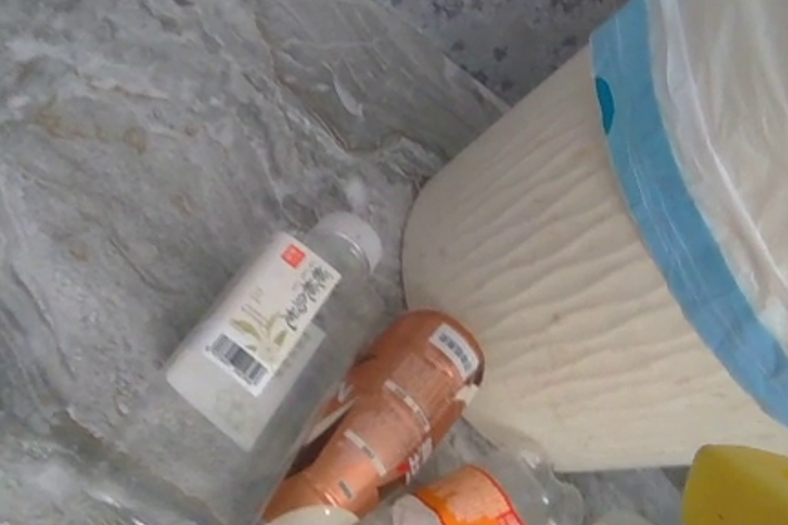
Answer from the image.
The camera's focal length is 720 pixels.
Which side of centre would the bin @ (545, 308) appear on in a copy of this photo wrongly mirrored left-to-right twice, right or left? right
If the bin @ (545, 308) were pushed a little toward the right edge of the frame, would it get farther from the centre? yes
